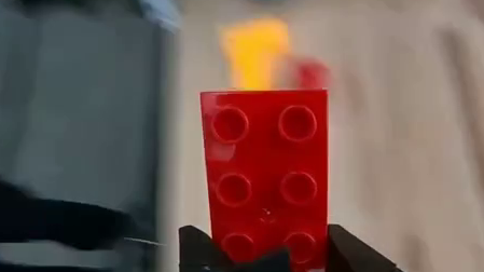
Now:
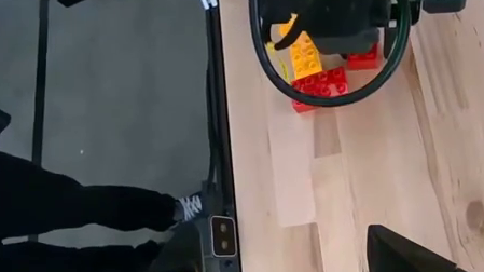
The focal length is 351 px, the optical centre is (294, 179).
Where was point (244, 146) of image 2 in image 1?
[185, 170]
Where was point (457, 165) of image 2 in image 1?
[398, 202]
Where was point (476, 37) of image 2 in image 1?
[423, 72]
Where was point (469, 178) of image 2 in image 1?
[409, 216]
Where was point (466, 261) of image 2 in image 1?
out of view
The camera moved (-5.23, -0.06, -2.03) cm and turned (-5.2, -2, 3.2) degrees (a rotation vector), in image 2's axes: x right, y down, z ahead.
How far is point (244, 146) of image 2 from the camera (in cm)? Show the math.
In image 1: (185, 170)
Lens distortion: small
Without the rotation = (185, 170) rotated by (5.2, 2, -3.2) degrees = (197, 144)
Disparity in x = 197 - 244 = -47 px
Pixels from centre = 197 - 294 = -97 px
Depth = (focal length * move right - pixels from centre * move ahead) / disparity = (351 * (-5.23) - (-97) * (-2.03)) / (-47) = (-1835.73 - 196.91) / (-47) = -2032.64 / (-47) = 43.2 cm
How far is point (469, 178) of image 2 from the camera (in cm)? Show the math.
In image 1: (409, 216)
Lens distortion: small
Without the rotation = (409, 216) rotated by (5.2, 2, -3.2) degrees = (423, 177)
Disparity in x = 423 - 469 = -46 px
Pixels from centre = 423 - 294 = 129 px
Depth = (focal length * move right - pixels from centre * move ahead) / disparity = (351 * (-5.23) - 129 * (-2.03)) / (-46) = (-1835.73 - (-261.87)) / (-46) = -1573.86 / (-46) = 34.2 cm
